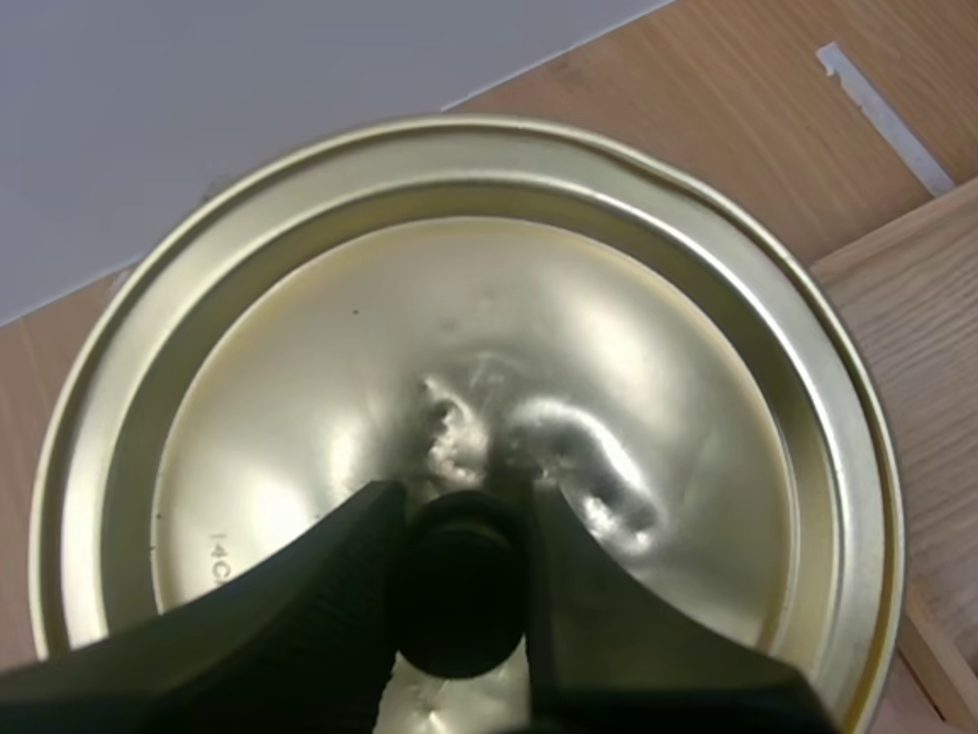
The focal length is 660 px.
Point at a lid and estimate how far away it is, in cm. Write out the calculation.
Location: (456, 302)
Opposite edges: (77, 364), (889, 451)
Size in pixels = √((889 − 77)² + (451 − 364)²) = 817 px
Physical size ≈ 16.9 cm
Depth = focal length × physical size / size in pixels = 660 × 16.9 / 817 = 13.7 cm
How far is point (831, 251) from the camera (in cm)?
27.9
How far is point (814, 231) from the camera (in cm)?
28.2
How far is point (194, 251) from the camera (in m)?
0.139
